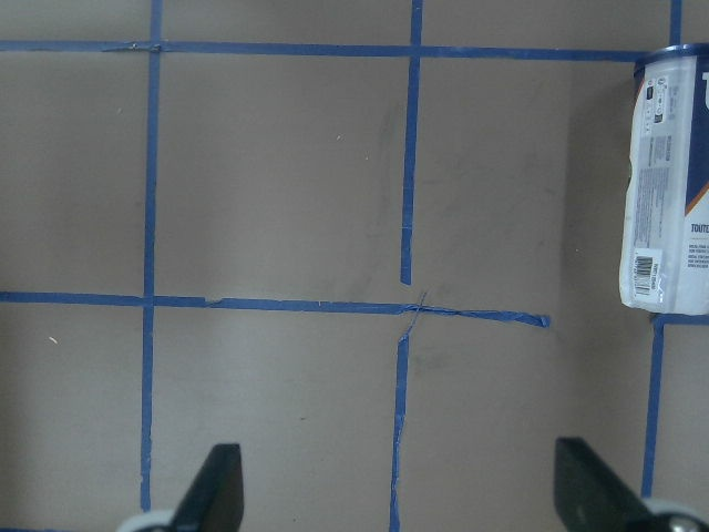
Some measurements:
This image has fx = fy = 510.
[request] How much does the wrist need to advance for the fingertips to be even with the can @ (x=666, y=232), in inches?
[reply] 10.1 in.
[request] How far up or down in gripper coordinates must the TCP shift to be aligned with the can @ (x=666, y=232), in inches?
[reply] Up by 2.4 in.
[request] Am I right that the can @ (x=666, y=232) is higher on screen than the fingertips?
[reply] Yes.
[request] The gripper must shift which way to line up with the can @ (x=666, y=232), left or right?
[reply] Right.
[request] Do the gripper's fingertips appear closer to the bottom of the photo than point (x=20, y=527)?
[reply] No.
